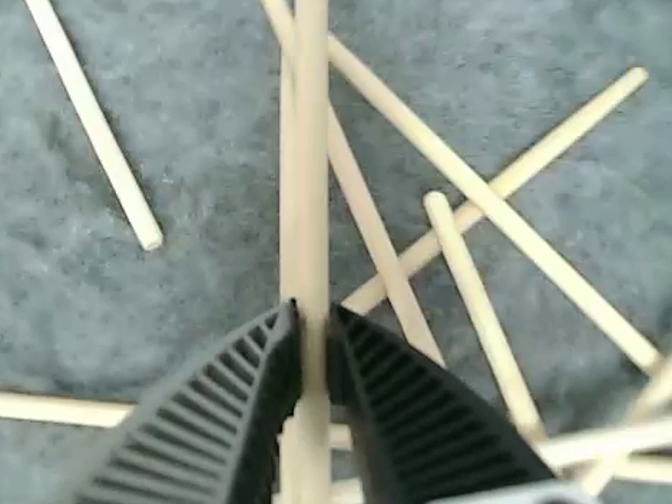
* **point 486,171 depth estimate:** 0.162 m
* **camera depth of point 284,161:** 0.164 m
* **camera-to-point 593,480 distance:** 0.145 m
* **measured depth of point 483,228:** 0.160 m
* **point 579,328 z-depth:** 0.154 m
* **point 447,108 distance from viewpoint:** 0.167 m
